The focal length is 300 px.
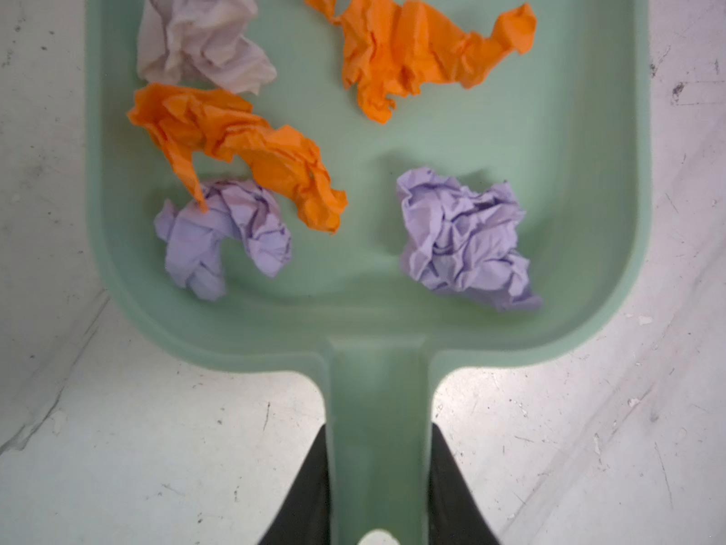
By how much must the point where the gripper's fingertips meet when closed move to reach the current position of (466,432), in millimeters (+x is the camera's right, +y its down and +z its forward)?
(53, 34, 75)

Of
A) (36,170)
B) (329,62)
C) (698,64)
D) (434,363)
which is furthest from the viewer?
(698,64)

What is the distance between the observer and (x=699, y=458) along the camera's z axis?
0.182 m

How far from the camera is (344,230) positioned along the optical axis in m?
0.099

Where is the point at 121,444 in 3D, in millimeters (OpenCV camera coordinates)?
(-116, 78, 157)

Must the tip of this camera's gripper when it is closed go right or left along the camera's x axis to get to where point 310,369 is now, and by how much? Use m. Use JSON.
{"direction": "left", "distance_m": 0.017}

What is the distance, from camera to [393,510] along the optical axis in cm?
7.3

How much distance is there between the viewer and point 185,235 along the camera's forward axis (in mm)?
85

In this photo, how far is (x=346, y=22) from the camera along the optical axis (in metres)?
0.085

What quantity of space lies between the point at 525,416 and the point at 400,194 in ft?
0.504

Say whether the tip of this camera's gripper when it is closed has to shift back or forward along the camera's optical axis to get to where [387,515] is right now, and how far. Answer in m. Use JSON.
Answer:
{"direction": "back", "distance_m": 0.021}

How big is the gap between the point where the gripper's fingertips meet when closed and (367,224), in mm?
64

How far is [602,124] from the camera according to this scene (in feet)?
0.271

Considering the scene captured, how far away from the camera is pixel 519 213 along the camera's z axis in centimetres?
8.6

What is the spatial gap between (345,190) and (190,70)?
5.2 cm

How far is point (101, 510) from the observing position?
0.157 metres

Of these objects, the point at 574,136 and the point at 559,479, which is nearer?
the point at 574,136

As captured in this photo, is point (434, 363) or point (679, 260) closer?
point (434, 363)

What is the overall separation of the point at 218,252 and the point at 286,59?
0.058m

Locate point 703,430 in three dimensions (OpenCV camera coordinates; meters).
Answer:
(0.216, 0.093, 0.181)

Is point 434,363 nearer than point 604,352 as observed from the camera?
Yes

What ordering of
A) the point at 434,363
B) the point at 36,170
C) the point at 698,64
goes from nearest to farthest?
the point at 434,363, the point at 36,170, the point at 698,64

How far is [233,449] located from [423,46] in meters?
0.181

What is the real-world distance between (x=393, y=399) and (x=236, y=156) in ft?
0.254

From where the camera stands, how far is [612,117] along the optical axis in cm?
8.0

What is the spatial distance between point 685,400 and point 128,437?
0.316 metres

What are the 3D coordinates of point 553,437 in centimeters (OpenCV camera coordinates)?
(11.2, 9.0, 17.4)
